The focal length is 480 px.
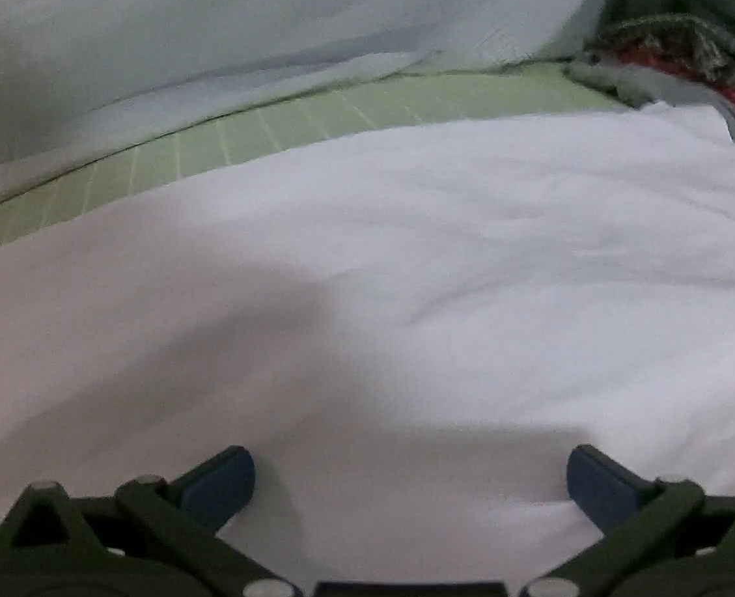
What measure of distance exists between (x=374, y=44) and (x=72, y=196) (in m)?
0.30

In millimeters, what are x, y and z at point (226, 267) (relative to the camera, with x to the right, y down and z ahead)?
(-72, -16, 242)

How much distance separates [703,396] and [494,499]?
0.322 feet

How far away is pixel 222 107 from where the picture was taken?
15.30 inches

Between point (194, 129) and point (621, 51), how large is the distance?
0.46 m

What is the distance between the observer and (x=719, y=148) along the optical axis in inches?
11.68

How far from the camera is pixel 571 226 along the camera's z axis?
0.24 metres

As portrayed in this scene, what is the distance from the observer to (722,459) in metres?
0.14

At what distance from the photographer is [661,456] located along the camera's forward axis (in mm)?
142

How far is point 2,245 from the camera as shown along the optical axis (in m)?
0.30

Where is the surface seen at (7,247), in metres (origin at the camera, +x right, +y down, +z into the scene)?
(-0.278, -0.044, 0.297)

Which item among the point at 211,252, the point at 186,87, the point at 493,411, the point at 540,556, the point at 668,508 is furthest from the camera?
the point at 186,87

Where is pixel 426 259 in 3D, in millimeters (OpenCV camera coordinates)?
(28, -19, 230)

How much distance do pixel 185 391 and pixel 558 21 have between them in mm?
535

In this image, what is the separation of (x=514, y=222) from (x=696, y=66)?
319mm

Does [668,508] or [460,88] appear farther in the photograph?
[460,88]

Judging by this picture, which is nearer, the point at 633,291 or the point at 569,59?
the point at 633,291

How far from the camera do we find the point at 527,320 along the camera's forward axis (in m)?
0.20

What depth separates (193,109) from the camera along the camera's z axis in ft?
1.23

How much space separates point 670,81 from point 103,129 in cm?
52.3

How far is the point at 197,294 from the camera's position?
0.23 m

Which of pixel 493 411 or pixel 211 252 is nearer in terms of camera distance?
pixel 493 411

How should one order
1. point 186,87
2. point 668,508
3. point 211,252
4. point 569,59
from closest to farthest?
point 668,508
point 211,252
point 186,87
point 569,59
